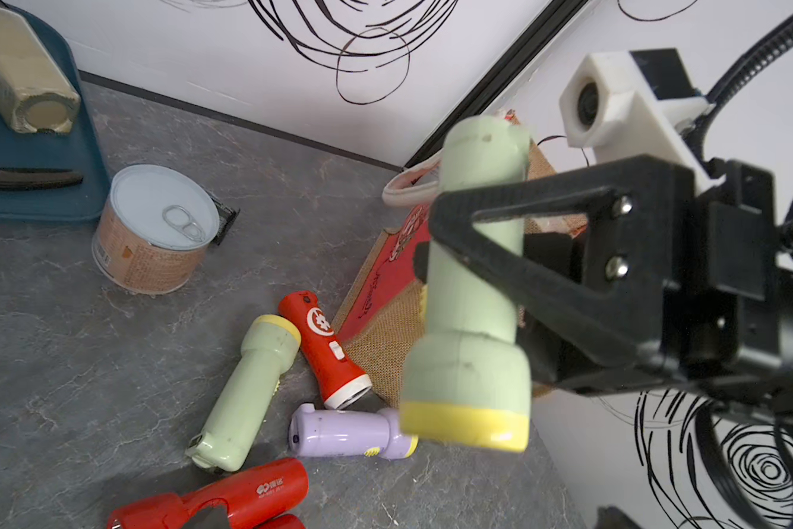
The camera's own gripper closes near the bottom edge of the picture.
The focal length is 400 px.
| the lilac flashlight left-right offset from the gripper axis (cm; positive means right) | -7.1 |
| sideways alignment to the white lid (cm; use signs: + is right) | -19.0 |
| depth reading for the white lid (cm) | 30.7 |
